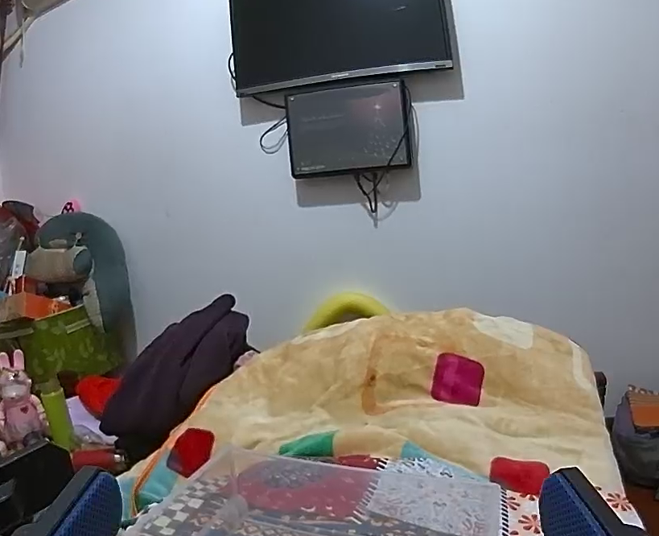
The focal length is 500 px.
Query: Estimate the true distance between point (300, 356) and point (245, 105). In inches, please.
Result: Approximately 43.3 in.
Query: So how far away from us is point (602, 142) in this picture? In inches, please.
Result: I'd say 55.4 in.
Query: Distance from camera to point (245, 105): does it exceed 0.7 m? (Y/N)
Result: Y
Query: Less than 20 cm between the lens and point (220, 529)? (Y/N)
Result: N
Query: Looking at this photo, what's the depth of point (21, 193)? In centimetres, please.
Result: It's about 201.4 cm away.
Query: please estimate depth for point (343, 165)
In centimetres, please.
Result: Its depth is about 156.5 cm.
